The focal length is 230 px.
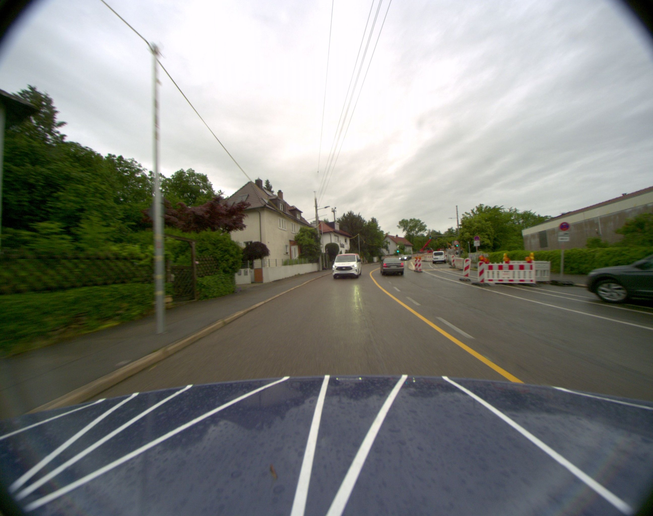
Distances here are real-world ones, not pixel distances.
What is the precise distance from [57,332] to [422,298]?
10.0 m

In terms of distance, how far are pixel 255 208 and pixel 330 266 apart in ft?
44.4

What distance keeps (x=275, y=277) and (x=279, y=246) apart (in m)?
8.71

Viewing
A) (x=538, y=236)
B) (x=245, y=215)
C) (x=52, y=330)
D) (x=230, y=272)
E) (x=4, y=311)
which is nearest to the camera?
(x=4, y=311)

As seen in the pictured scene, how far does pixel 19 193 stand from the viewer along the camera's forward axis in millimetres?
11423

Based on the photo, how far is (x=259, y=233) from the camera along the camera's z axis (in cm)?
2309

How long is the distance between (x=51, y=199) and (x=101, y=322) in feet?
37.0

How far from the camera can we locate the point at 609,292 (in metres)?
6.74

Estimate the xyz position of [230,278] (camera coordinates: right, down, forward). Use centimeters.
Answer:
(-471, 86, 1109)

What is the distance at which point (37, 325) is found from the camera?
4.28m

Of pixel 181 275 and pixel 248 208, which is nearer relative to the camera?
pixel 181 275

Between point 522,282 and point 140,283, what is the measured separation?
15.1 m

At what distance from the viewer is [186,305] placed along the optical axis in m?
8.37

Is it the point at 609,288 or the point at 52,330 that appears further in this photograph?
the point at 609,288

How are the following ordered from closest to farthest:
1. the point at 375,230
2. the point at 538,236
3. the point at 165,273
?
1. the point at 165,273
2. the point at 538,236
3. the point at 375,230

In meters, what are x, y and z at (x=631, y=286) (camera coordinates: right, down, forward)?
(8.25, 0.71, 6.22)

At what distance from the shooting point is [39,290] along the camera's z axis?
15.0 ft

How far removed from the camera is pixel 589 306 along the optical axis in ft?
22.3

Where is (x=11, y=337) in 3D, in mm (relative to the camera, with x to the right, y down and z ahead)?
(-5416, 1315, 3932)

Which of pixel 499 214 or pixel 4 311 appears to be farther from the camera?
pixel 499 214

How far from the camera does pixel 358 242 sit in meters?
50.8

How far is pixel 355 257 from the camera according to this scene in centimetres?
2040

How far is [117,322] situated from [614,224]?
3329 cm
